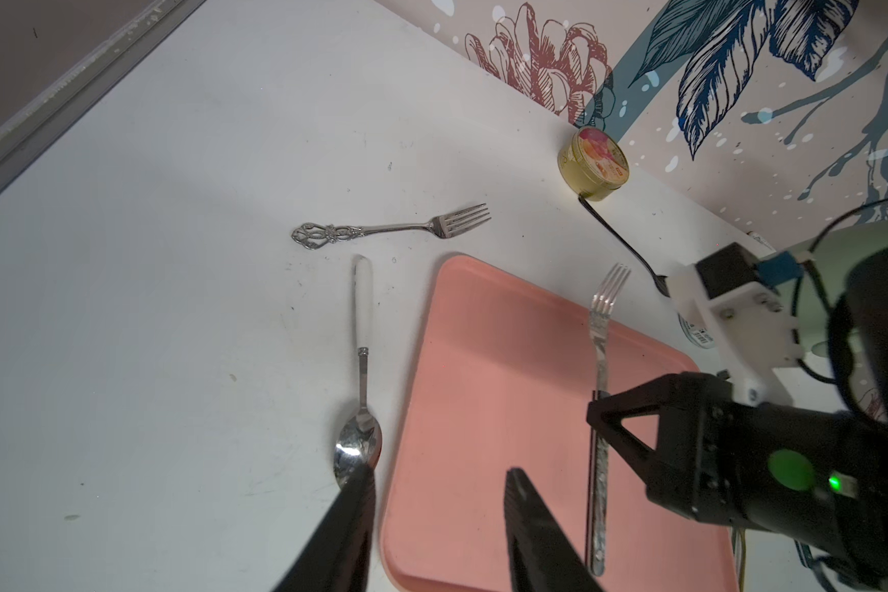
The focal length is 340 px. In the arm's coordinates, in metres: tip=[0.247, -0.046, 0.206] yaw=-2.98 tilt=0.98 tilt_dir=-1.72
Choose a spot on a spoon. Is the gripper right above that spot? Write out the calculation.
Spoon: at (359, 442)
Where the gripper would land: (338, 467)
Gap right in the image: about 0.014 m
Gap up in the image: about 0.016 m
Image right, in the arm's axes = (cos(yaw), sin(yaw)) = (cos(-2.98), sin(-2.98)) = (-0.987, -0.161)
Image up, in the arm's axes = (-sin(yaw), cos(yaw)) = (0.161, -0.987)
Move = gap right * image right + gap up * image up = 0.014 * (-0.987, -0.161) + 0.016 * (0.161, -0.987) = (-0.011, -0.018) m
New position = tip + move = (0.247, -0.046) + (-0.011, -0.018) = (0.236, -0.064) m
Distance to move = sqrt((-0.011)^2 + (-0.018)^2) = 0.021 m
Lined up (within 0.02 m)? 0.021 >= 0.02, so no
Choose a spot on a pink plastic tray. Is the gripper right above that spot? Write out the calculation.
Pink plastic tray: at (505, 374)
Where the gripper would land: (338, 467)
Gap right in the image: about 0.151 m
Gap up in the image: about 0.075 m
Image right, in the arm's axes = (cos(yaw), sin(yaw)) = (cos(-2.98), sin(-2.98)) = (-0.987, -0.161)
Image up, in the arm's axes = (-sin(yaw), cos(yaw)) = (0.161, -0.987)
Move = gap right * image right + gap up * image up = 0.151 * (-0.987, -0.161) + 0.075 * (0.161, -0.987) = (-0.137, -0.098) m
New position = tip + move = (0.247, -0.046) + (-0.137, -0.098) = (0.110, -0.144) m
Distance to move = sqrt((-0.137)^2 + (-0.098)^2) = 0.168 m
Lined up (within 0.02 m)? 0.168 >= 0.02, so no
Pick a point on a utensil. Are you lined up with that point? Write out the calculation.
Utensil: at (461, 221)
Where the gripper would land: (338, 467)
Gap right in the image: about 0.109 m
Gap up in the image: about 0.235 m
Image right, in the arm's axes = (cos(yaw), sin(yaw)) = (cos(-2.98), sin(-2.98)) = (-0.987, -0.161)
Image up, in the arm's axes = (-sin(yaw), cos(yaw)) = (0.161, -0.987)
Move = gap right * image right + gap up * image up = 0.109 * (-0.987, -0.161) + 0.235 * (0.161, -0.987) = (-0.070, -0.249) m
New position = tip + move = (0.247, -0.046) + (-0.070, -0.249) = (0.177, -0.295) m
Distance to move = sqrt((-0.070)^2 + (-0.249)^2) = 0.259 m
Lined up (within 0.02 m)? 0.259 >= 0.02, so no
